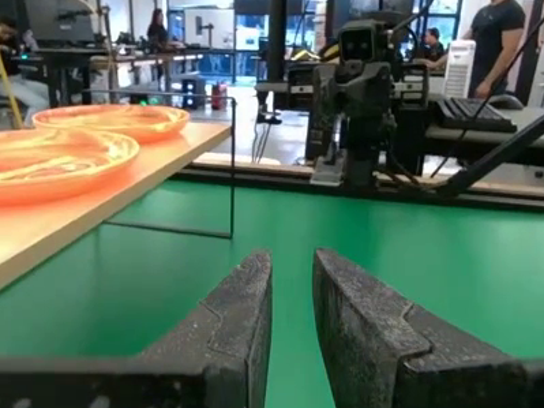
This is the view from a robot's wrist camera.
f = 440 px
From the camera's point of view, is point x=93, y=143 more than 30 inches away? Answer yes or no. No.
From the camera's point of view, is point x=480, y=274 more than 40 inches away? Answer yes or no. No.
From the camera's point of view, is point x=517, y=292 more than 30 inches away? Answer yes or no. No.
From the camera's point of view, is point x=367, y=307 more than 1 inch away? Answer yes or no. Yes.
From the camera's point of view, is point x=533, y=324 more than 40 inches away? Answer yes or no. No.
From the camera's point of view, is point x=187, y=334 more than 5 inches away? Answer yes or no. No.
